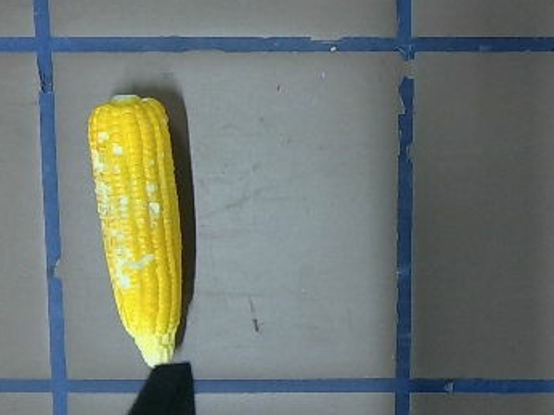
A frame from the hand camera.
How far ahead, along the approach direction, is the corn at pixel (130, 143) from the gripper fingers?
Approx. 298 mm.
Side of the corn with respect to the end effector: left or right?
Left.
